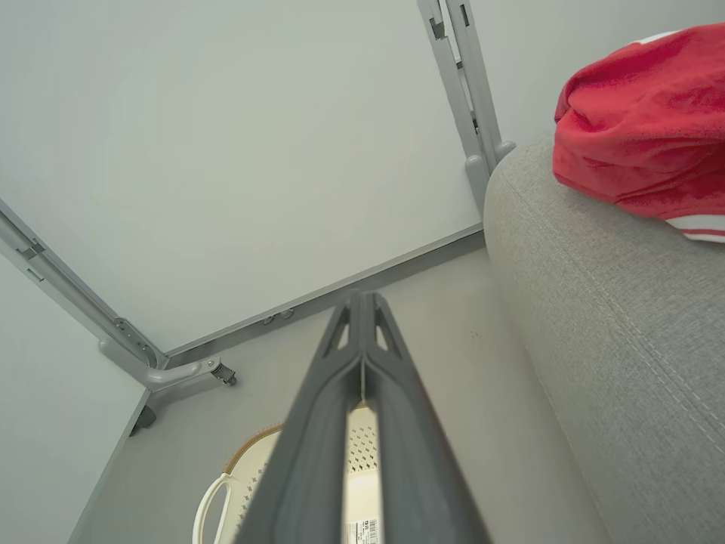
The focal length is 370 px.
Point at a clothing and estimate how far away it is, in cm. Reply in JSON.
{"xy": [690, 112], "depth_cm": 18.9}
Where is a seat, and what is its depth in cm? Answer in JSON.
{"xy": [660, 339], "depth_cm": 21.9}
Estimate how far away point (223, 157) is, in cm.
76.3
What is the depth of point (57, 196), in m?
0.798
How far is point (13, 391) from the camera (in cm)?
66.3
